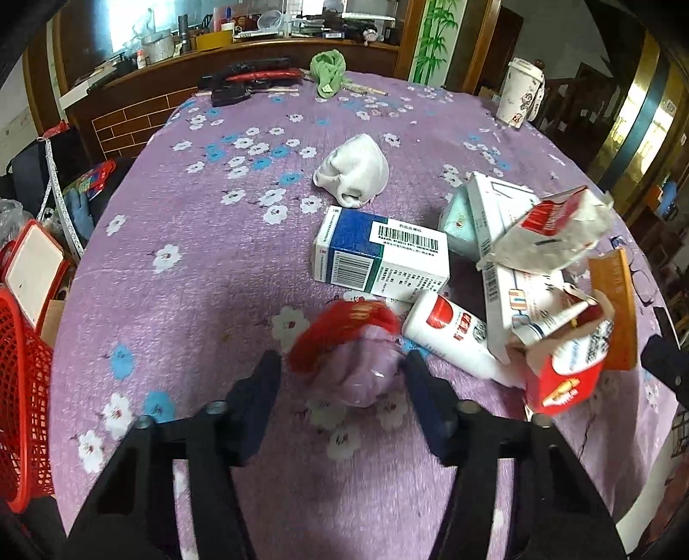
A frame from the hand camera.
Operator: The point at (422, 301) — depth? Answer in a sentence.
Robot: The photo places the point at (422, 301) at a depth of 13.4 centimeters.
Operator: Estimate the distance between the camera and the purple floral tablecloth at (207, 267). Answer in a sentence.
Robot: The z-distance from the camera to the purple floral tablecloth at (207, 267) is 16.1 centimeters.
Operator: What is the depth value of the point at (246, 483)? Answer in a sentence.
Robot: Relative to the camera, the point at (246, 483) sits at a depth of 9.8 centimeters.
Operator: Tell me how far into the scene the point at (441, 123) sits, measured from the camera. Answer in a sentence.
Robot: The point at (441, 123) sits 35.9 centimeters from the camera.
Operator: For the log: distance between the point at (234, 330) and the point at (361, 88)? Reply in plain English.
Robot: Straight-line distance, the point at (234, 330) to the point at (361, 88): 51.0 centimeters.
Operator: Next: depth of the point at (354, 63) minus depth of the point at (361, 88). Answer in a sentence.
Robot: In this image, the point at (354, 63) is behind the point at (361, 88) by roughly 14.8 centimeters.
